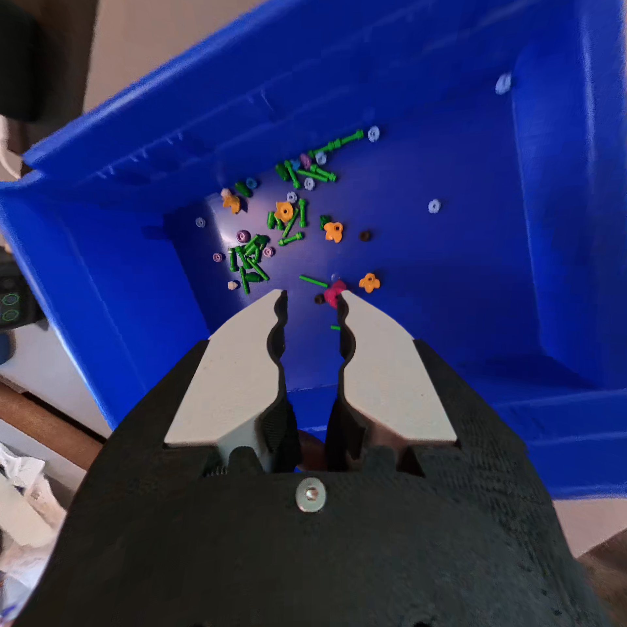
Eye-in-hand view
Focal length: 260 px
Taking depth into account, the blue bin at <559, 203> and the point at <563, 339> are 3.3 in apart.
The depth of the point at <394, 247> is 7.6 in.
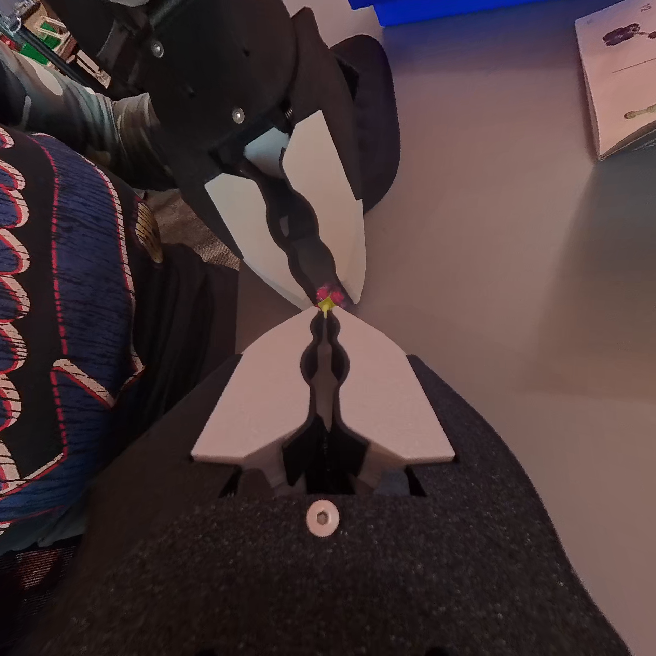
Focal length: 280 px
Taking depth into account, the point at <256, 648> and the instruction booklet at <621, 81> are 9.6 in apart.
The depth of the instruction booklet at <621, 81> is 5.3 in.
